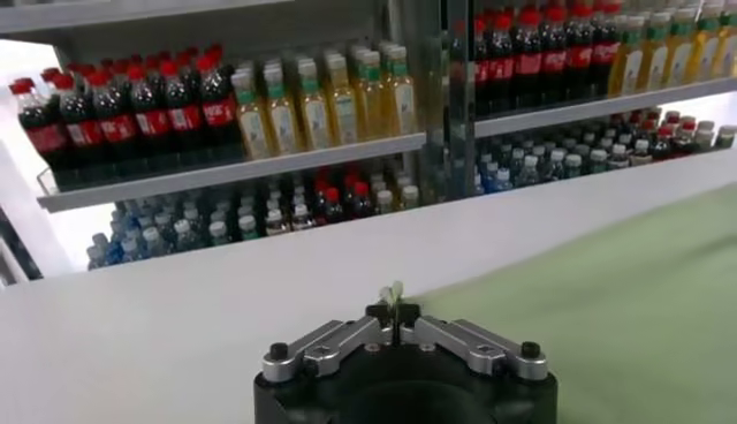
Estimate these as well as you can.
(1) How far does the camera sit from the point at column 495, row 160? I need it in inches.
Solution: 44.8 in
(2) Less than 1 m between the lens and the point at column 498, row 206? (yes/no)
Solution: yes
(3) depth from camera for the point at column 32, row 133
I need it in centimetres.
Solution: 78.4 cm
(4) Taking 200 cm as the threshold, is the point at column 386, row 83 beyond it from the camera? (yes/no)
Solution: no
